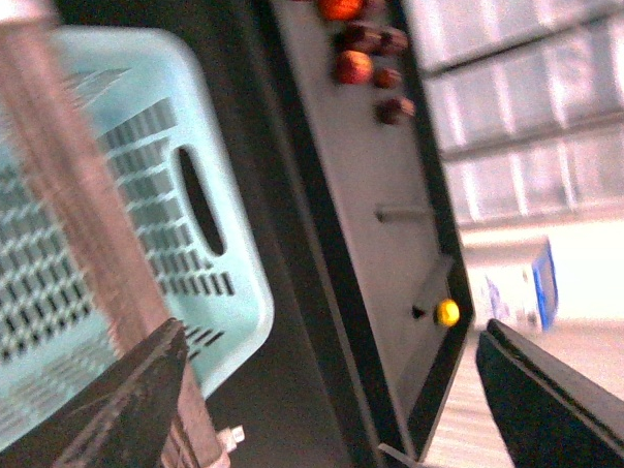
gripper pushed 70 centimeters where it points... still short of the basket at (158, 189)?
=> no
I'd like to know the vertical offset, gripper frame, from my fingers' line to the handle at (62, 197). Use a full sentence.
=> The vertical component of the handle at (62, 197)'s offset from the gripper axis, in the wrist image, is 0.6 centimeters up.
For alignment with the handle at (62, 197), would you move the gripper left or right? Tell me briefly.
=> The handle at (62, 197) lies to the gripper's left.
Distance the end effector must still advance to come level with the handle at (62, 197)? Use a full sentence.
=> The forward offset of the handle at (62, 197) from the gripper's fingertips along the gripper's pointing direction is 6.9 centimeters.
